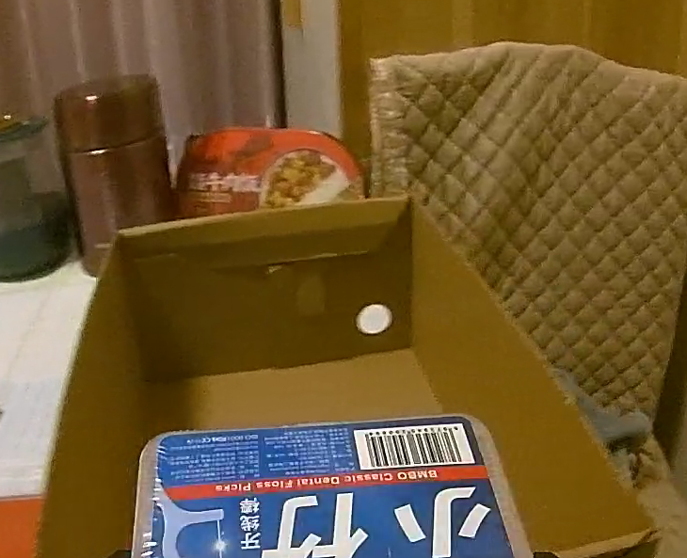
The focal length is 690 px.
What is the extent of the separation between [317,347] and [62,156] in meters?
0.346

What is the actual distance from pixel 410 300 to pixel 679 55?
0.569 m

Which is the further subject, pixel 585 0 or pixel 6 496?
pixel 585 0

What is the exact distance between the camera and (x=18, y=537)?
1.256ft

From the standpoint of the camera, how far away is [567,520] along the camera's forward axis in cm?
27.9

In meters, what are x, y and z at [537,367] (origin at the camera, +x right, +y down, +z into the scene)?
(0.086, 0.038, 0.305)

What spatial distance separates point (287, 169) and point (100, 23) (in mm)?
997

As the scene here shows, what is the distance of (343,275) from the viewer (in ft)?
1.677

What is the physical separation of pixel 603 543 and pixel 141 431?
32.1cm

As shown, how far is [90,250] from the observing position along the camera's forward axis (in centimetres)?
69.2

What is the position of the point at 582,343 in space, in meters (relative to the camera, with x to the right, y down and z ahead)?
(0.302, 0.076, 0.857)

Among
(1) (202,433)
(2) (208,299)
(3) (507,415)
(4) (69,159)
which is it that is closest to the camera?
(1) (202,433)

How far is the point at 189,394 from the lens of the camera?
50.6 cm

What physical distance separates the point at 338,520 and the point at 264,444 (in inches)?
0.94

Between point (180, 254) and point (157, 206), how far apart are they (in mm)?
235

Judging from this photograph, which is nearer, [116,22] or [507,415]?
[507,415]

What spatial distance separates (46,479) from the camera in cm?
21.9

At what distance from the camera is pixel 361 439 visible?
0.142 metres

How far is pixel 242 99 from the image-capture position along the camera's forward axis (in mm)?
1588

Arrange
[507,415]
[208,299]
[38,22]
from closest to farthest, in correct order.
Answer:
[507,415] < [208,299] < [38,22]

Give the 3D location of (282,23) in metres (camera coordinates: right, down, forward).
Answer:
(-0.128, -0.558, 1.464)

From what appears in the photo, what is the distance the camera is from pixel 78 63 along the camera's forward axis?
4.738 feet

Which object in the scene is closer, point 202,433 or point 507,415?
point 202,433
